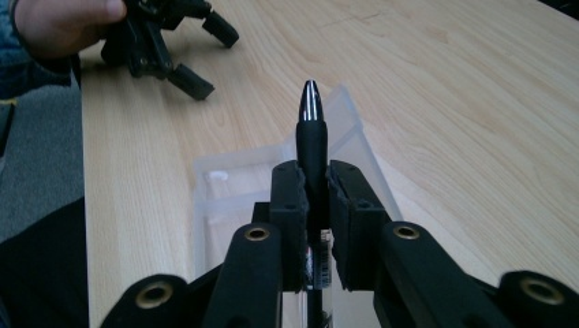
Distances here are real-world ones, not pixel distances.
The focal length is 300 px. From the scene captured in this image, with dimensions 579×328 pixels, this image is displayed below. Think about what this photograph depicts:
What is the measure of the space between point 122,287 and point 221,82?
216mm

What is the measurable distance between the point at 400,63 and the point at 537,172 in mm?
172

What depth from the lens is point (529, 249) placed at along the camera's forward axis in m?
0.209

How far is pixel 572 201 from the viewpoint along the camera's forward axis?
231mm

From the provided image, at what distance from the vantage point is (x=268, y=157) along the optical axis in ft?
0.837

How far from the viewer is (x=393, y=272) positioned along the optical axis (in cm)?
6.3

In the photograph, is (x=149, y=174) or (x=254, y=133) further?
(x=254, y=133)

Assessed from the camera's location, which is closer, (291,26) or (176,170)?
(176,170)

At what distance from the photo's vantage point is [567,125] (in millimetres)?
278

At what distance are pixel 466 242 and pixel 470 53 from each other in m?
0.243

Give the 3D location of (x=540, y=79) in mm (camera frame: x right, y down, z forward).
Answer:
(270, -90, 316)

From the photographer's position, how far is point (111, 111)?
0.984 ft

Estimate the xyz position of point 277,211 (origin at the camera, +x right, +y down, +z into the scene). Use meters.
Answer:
(-0.003, 0.012, 0.073)

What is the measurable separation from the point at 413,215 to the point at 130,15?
297mm

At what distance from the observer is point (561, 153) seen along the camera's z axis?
0.848ft

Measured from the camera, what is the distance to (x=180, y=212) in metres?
0.232

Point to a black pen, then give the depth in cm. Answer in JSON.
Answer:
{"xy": [312, 141], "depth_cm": 9.5}

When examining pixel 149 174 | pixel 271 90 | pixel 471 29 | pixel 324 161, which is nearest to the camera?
pixel 324 161
